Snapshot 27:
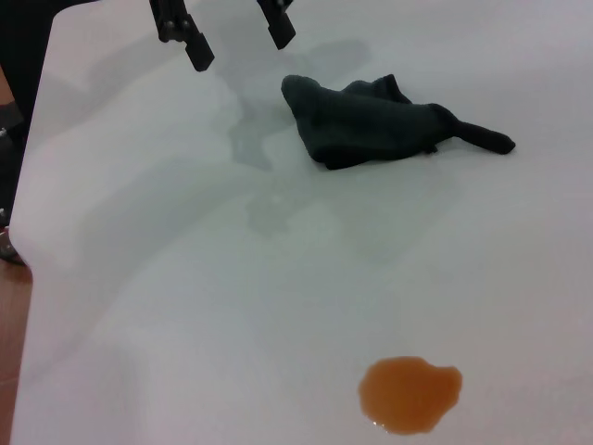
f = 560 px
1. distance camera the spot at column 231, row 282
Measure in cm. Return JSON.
{"answer_cm": 36.2}
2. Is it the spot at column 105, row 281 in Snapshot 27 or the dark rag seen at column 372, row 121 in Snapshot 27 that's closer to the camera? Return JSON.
{"answer": "spot at column 105, row 281 in Snapshot 27"}
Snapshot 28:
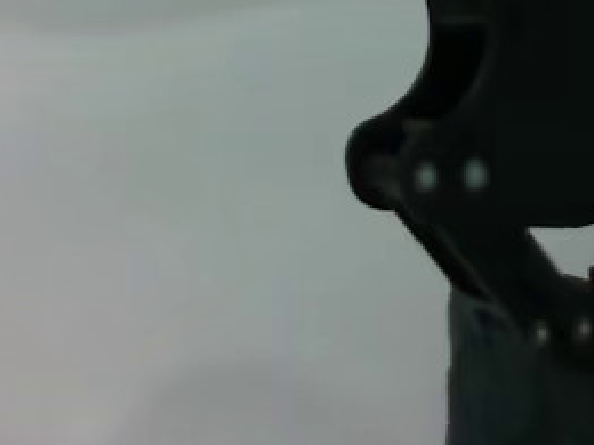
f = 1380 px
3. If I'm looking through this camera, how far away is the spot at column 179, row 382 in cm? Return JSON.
{"answer_cm": 34.9}
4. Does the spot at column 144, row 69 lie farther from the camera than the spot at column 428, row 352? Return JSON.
{"answer": true}
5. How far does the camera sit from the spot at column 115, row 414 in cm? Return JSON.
{"answer_cm": 34.7}
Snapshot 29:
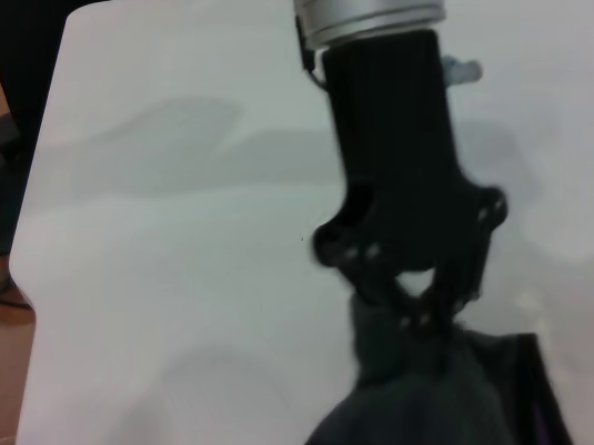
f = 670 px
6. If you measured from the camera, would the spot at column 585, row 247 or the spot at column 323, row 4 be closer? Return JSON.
{"answer": "spot at column 323, row 4"}
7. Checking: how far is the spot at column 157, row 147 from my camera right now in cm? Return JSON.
{"answer_cm": 49.2}
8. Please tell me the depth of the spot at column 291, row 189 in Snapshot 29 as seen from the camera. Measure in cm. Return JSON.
{"answer_cm": 44.5}
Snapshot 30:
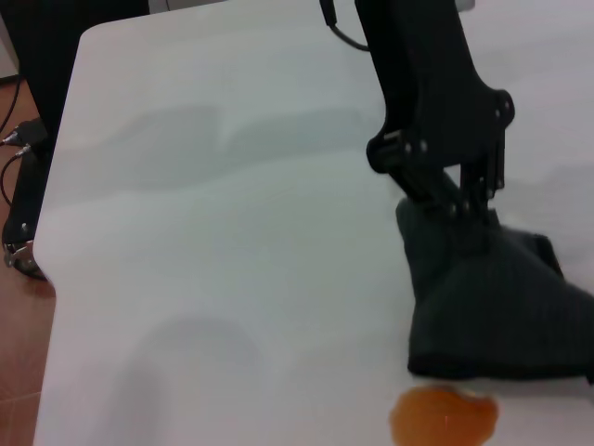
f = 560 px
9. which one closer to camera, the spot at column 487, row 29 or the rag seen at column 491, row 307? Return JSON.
{"answer": "rag seen at column 491, row 307"}
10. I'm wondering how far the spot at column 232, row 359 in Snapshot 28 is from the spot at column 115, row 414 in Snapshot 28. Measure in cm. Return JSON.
{"answer_cm": 3.0}
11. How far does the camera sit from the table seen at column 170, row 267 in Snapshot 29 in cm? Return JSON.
{"answer_cm": 40.1}
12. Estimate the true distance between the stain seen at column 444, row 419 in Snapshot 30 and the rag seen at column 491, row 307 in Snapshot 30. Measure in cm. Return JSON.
{"answer_cm": 6.2}
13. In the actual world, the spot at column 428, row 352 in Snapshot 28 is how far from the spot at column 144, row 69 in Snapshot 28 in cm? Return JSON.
{"answer_cm": 14.1}
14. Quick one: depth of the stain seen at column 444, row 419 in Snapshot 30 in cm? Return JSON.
{"answer_cm": 29.1}
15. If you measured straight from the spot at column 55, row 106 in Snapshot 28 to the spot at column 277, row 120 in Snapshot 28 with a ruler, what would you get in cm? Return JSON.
{"answer_cm": 6.9}
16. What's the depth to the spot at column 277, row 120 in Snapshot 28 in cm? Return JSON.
{"answer_cm": 40.5}
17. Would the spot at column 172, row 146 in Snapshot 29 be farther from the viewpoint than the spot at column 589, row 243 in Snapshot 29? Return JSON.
{"answer": true}
